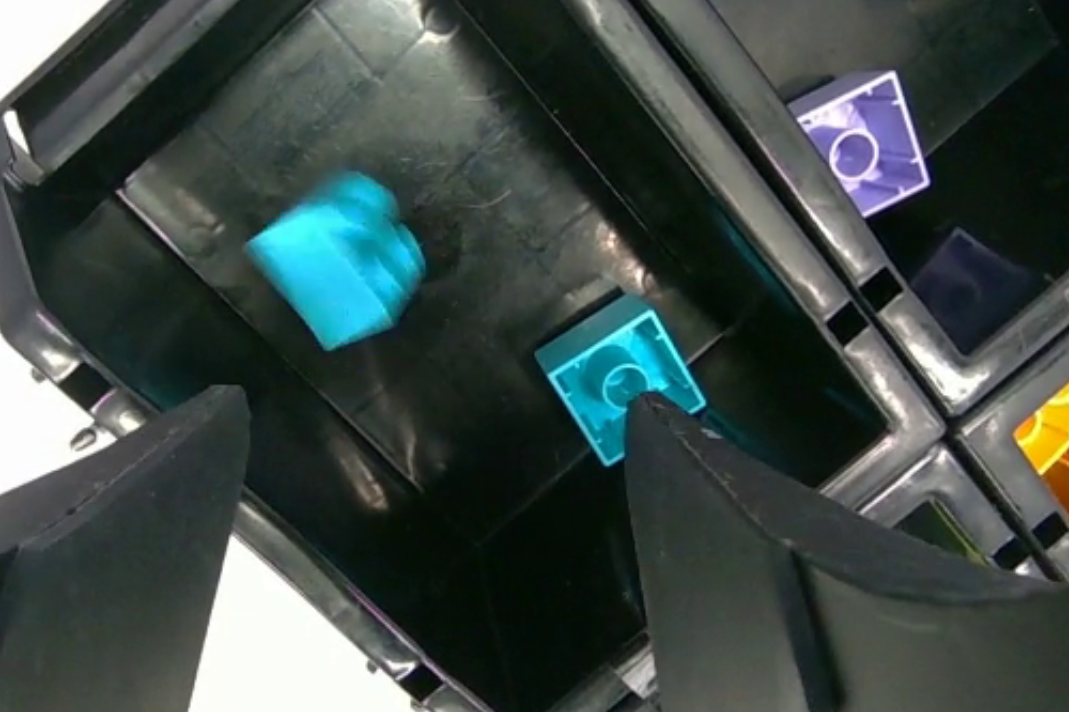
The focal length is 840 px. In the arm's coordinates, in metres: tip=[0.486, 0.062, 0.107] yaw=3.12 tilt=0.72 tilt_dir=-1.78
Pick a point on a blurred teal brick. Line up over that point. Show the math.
Blurred teal brick: pixel (336, 261)
Where the gripper would land: (392, 322)
Error right in the picture ≈ -0.015 m
Error up in the picture ≈ 0.022 m
Picture right, in the arm's axes = (cos(yaw), sin(yaw)) = (cos(3.12), sin(3.12)) = (-1.000, 0.022)
Picture up, in the arm's axes = (-sin(yaw), cos(yaw)) = (-0.022, -1.000)
Move = error right * picture right + error up * picture up = -0.015 * (-1.000, 0.022) + 0.022 * (-0.022, -1.000) = (0.015, -0.022) m
Goal = tip + move = (0.486, 0.062) + (0.015, -0.022) = (0.501, 0.040) m
Distance to move = sqrt(0.015^2 + (-0.022)^2) = 0.027 m
Lined up to begin with (within 0.02 m)? 0.027 >= 0.02, so no
